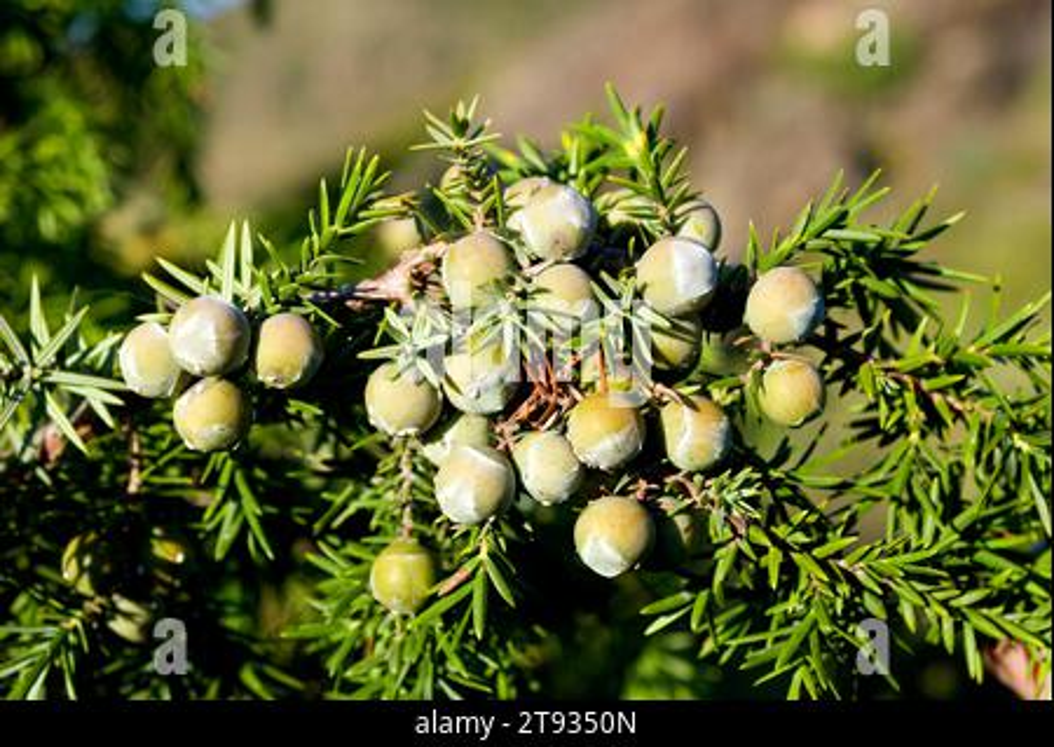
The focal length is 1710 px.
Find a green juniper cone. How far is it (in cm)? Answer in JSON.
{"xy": [553, 223], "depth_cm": 21.6}
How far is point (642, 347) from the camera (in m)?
0.215
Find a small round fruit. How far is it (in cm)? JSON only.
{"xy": [612, 535], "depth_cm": 21.5}
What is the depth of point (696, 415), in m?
0.215
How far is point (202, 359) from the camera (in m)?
0.214
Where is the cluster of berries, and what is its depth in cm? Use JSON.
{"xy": [600, 394], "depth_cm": 21.4}
